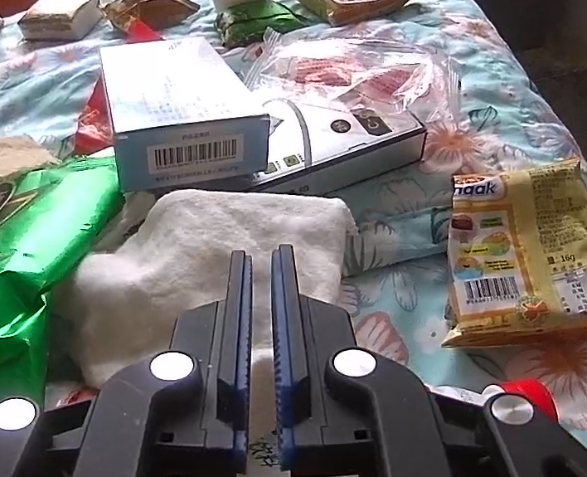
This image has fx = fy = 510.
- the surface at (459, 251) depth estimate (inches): 9.2
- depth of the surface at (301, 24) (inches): 15.5
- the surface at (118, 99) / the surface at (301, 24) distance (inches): 8.8
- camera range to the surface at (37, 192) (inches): 8.5
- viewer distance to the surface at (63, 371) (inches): 6.5
